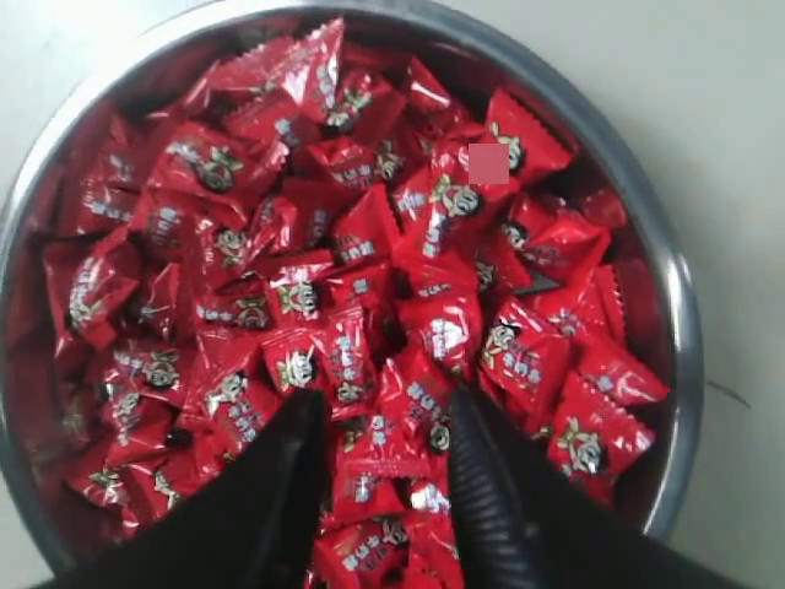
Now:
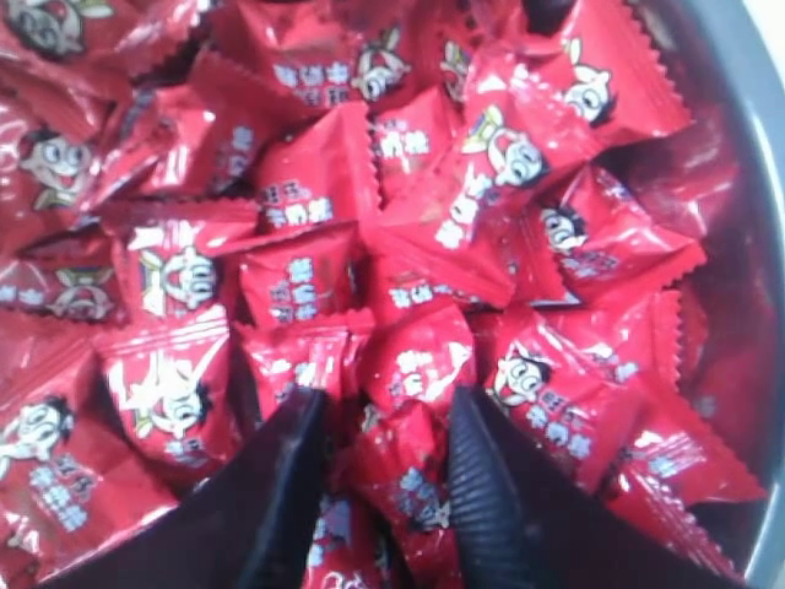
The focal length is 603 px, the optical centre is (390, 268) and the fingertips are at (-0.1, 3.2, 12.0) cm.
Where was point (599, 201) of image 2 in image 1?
[538, 214]
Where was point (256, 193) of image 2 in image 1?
[332, 243]
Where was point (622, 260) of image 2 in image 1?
[560, 249]
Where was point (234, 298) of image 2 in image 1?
[329, 306]
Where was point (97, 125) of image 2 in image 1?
[246, 221]
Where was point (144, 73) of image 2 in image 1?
[265, 191]
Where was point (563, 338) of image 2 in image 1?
[527, 309]
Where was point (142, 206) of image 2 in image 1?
[273, 260]
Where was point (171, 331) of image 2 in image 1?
[295, 330]
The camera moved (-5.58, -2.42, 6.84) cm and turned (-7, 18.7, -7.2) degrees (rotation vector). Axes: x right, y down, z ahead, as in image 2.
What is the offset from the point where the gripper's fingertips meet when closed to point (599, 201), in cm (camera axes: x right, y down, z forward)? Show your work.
Match in image 1: (538, 214)
Lens distortion: small
Without the rotation = (538, 214) rotated by (7, -18.7, 7.2) degrees = (349, 147)
Disparity in x = 349 - 599 = -250 px
Pixels from centre = 349 - 390 = -41 px
Depth = (focal length * move right - pixels from centre * move ahead) / disparity = (603 * (-5.58) - (-41) * 6.84) / (-250) = (-3364.74 - (-280.44)) / (-250) = -3084.3 / (-250) = 12.3 cm
Right of the camera = (x - centre x) * depth / focal length = (599 - 390) * 12.3 / 603 = 4.3 cm
Down from the camera = (y - centre y) * depth / focal length = (201 - 268) * 12.3 / 603 = -1.4 cm
From the fingertips = (right, down, depth) - fingertips = (4.3, -1.4, 12.3) - (-0.1, 3.2, 12.0) = (4.4, -4.6, 0.3) cm
Is that point where the fingertips would close? no
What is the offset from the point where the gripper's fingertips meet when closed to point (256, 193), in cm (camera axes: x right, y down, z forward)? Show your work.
Match in image 1: (332, 243)
Lens distortion: small
Without the rotation = (332, 243) rotated by (7, -18.7, 7.2) degrees = (126, 141)
Disparity in x = 126 - 256 = -130 px
Pixels from centre = 126 - 390 = -264 px
Depth = (focal length * move right - pixels from centre * move ahead) / disparity = (603 * (-5.58) - (-264) * 6.84) / (-130) = (-3364.74 - (-1805.76)) / (-130) = -1558.98 / (-130) = 12.0 cm
Right of the camera = (x - centre x) * depth / focal length = (256 - 390) * 12.0 / 603 = -2.7 cm
Down from the camera = (y - centre y) * depth / focal length = (193 - 268) * 12.0 / 603 = -1.5 cm
From the fingertips = (right, down, depth) - fingertips = (-2.7, -1.5, 12.0) - (-0.1, 3.2, 12.0) = (-2.6, -4.7, 0.0) cm
Is that point where the fingertips would close? no
